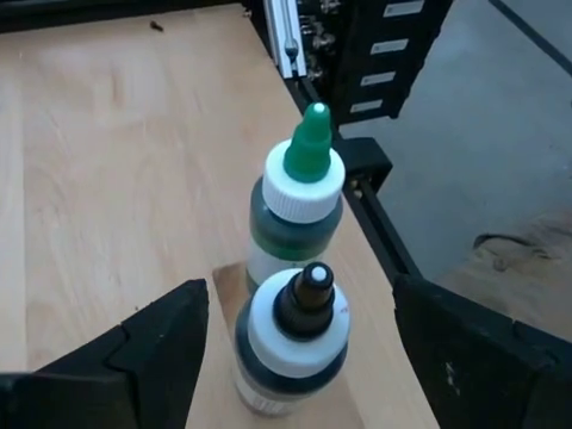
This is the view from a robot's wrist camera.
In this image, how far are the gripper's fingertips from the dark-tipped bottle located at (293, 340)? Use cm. roughly 1.6cm
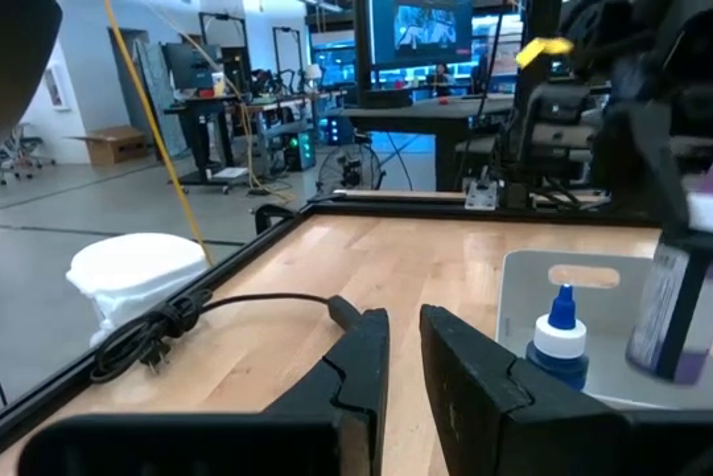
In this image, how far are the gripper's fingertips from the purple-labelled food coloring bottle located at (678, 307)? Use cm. roughly 18.8cm
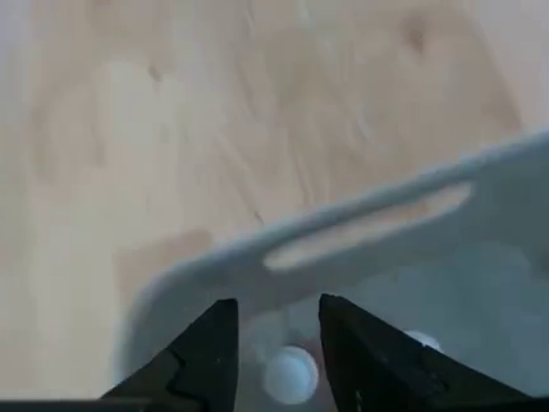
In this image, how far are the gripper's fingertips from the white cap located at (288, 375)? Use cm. roughly 6.2cm
